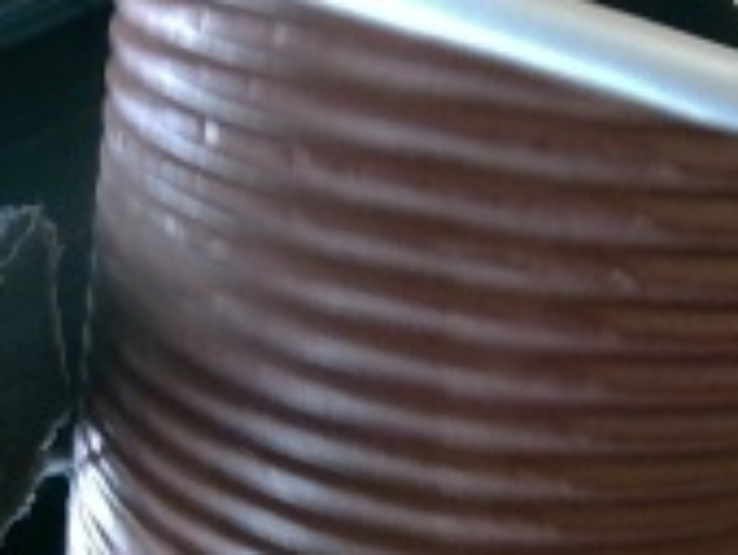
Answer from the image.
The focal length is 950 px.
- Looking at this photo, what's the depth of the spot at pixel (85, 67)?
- Around 141.7 centimeters
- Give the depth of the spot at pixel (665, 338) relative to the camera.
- Around 5.8 centimeters
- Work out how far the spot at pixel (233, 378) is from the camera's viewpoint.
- Around 6.5 centimeters
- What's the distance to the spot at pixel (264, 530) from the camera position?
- Around 6.7 centimeters
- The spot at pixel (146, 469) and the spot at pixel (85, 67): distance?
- Around 144.1 centimeters
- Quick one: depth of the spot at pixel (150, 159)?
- Around 6.4 centimeters
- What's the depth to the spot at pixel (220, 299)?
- Around 6.3 centimeters
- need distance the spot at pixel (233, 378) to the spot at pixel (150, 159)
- Around 1.6 centimeters
